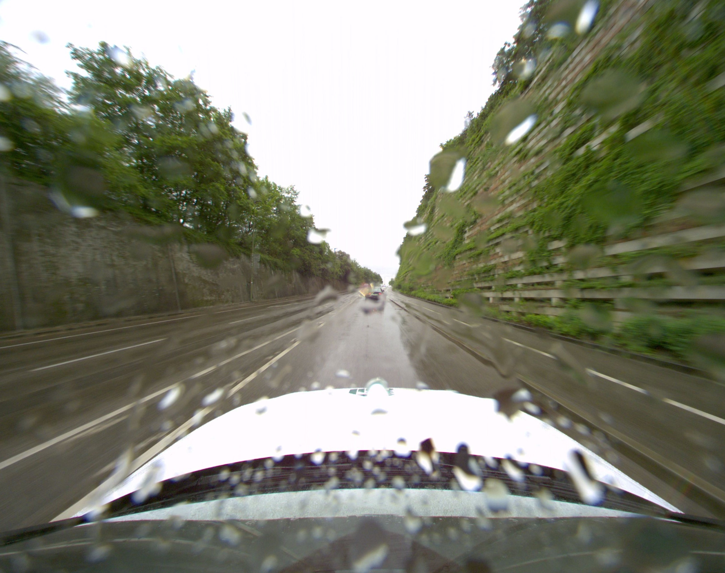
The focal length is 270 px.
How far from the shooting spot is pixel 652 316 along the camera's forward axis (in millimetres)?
5703

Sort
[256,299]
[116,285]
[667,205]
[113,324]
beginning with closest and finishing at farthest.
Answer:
1. [667,205]
2. [113,324]
3. [116,285]
4. [256,299]

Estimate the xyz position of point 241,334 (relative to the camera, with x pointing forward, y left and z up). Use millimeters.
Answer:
(8580, 3998, -1544)

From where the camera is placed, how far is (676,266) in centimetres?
580

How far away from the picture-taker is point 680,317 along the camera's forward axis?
16.1 feet

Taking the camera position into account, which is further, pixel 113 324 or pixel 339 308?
pixel 339 308

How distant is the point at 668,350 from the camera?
5.06 meters

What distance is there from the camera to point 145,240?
13042 mm

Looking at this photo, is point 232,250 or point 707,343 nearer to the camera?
point 707,343

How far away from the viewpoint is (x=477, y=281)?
16.3m

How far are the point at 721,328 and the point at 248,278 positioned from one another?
23.0m

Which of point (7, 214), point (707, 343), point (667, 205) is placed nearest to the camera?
point (707, 343)

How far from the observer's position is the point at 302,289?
33647mm

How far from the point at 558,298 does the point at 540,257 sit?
1.96 meters

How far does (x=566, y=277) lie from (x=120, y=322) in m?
16.5

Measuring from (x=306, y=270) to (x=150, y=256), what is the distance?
77.7 feet

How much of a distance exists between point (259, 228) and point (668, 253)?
27890 mm

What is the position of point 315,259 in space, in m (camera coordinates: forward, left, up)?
(38.21, 7.33, 3.52)

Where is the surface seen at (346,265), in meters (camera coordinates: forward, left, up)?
(63.50, 4.97, 4.53)

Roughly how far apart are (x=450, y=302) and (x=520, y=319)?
26.6 ft

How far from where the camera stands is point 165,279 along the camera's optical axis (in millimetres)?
13736

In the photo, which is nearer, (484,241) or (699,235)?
(699,235)

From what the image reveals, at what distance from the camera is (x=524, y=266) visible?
38.1 ft
